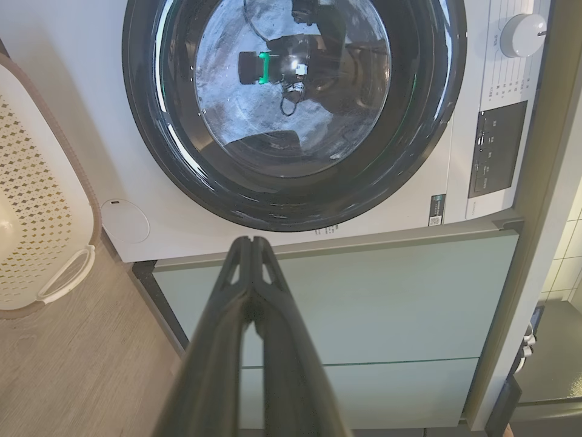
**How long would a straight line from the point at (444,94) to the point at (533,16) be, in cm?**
14.3 cm

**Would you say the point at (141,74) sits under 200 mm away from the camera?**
No

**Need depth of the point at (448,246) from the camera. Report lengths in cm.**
60.7 cm

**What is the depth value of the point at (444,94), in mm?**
435 mm

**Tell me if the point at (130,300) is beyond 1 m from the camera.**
No

